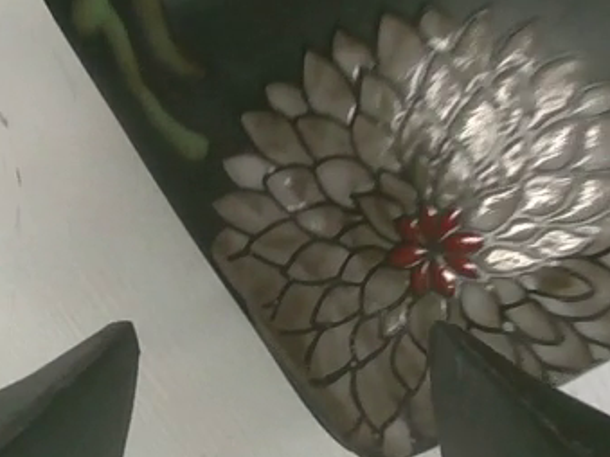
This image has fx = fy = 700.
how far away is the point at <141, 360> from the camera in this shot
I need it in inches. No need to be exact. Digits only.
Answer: 10
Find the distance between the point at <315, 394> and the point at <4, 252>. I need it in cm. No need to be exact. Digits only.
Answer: 13
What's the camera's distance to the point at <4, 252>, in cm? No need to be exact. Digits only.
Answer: 25
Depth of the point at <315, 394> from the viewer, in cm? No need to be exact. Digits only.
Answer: 22
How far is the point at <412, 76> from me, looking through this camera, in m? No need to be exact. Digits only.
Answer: 0.22
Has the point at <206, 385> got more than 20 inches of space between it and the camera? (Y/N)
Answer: N
